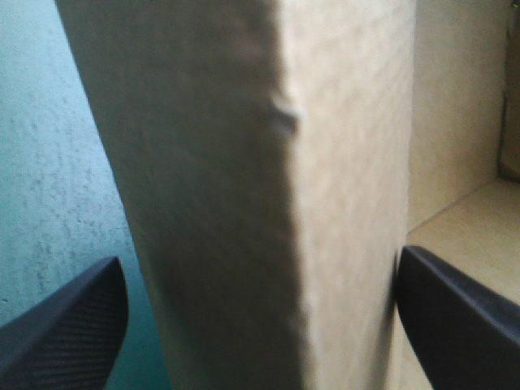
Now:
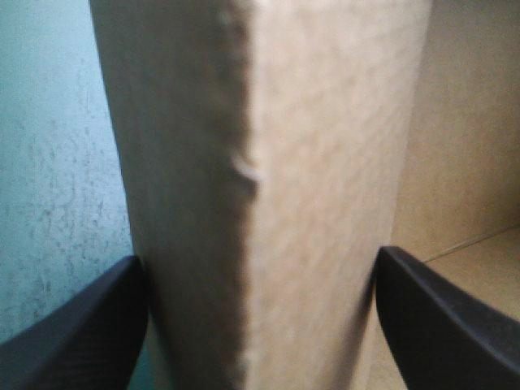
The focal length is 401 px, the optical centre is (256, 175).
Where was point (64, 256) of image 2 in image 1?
[60, 221]
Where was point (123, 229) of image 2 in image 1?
[114, 192]
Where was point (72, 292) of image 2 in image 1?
[72, 253]
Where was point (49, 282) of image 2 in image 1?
[48, 246]
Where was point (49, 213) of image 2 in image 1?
[40, 182]
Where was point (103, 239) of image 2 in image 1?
[96, 202]
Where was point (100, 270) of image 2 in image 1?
[96, 233]
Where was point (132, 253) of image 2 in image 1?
[125, 214]
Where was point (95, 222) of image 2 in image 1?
[85, 187]
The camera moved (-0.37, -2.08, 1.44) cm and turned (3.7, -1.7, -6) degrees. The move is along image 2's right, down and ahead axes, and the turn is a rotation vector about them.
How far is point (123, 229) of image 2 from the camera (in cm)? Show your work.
Match in image 1: (114, 192)
Lens distortion: small
Corrected for the turn = (114, 192) rotated by (-3.7, 1.7, 6) degrees = (124, 203)
Disparity in y = 203 - 229 = -26 px
Pixels from centre = 203 - 175 = 28 px
Depth = (focal length × move down - pixels from centre × move ahead) / disparity = (401 × (-2.08) - 28 × 1.44) / (-26) = (-834.08 - 40.32) / (-26) = -874.4 / (-26) = 33.6 cm
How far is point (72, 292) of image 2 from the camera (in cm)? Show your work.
Match in image 1: (72, 253)
Lens distortion: small
Corrected for the turn = (72, 253) rotated by (-3.7, 1.7, 6) degrees = (75, 260)
Disparity in y = 260 - 292 = -32 px
Pixels from centre = 260 - 175 = 85 px
Depth = (focal length × move down - pixels from centre × move ahead) / disparity = (401 × (-2.08) - 85 × 1.44) / (-32) = (-834.08 - 122.4) / (-32) = -956.48 / (-32) = 29.9 cm
